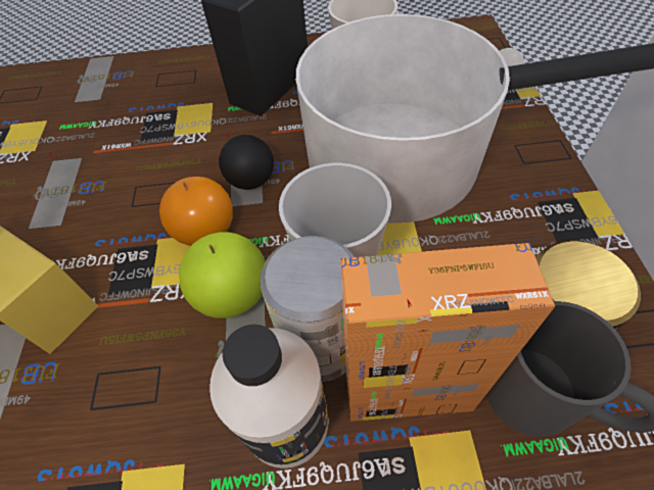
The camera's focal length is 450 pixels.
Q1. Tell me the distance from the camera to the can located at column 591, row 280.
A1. 37.6 cm

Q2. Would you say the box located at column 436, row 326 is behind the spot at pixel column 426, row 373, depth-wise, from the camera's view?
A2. no

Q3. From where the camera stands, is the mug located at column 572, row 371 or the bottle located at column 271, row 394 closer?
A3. the bottle

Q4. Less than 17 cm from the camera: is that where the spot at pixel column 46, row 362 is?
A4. no

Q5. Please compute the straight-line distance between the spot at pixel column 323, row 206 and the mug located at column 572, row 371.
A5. 24.4 cm

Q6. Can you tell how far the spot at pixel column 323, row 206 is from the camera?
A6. 40.8 cm

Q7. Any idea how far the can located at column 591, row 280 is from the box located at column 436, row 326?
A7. 23.2 cm

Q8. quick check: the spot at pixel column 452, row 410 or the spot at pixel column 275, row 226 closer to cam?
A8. the spot at pixel column 452, row 410

